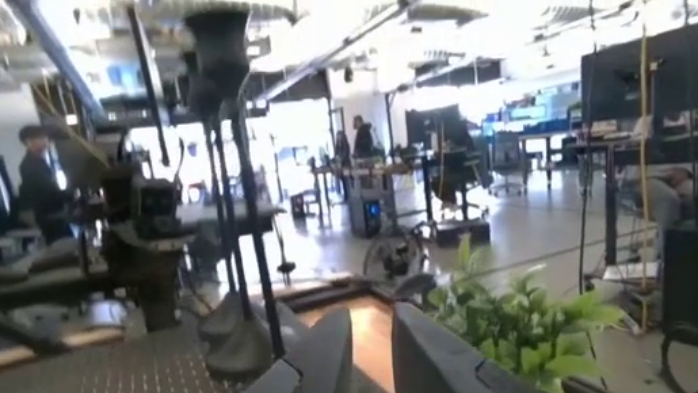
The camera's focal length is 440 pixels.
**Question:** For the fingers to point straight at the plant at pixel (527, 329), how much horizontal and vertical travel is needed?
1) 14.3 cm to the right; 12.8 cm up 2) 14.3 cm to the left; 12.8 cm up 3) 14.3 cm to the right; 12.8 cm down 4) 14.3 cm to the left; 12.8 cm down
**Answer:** 3) 14.3 cm to the right; 12.8 cm down

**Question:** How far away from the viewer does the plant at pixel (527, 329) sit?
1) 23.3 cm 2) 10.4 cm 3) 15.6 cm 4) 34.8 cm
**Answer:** 4) 34.8 cm

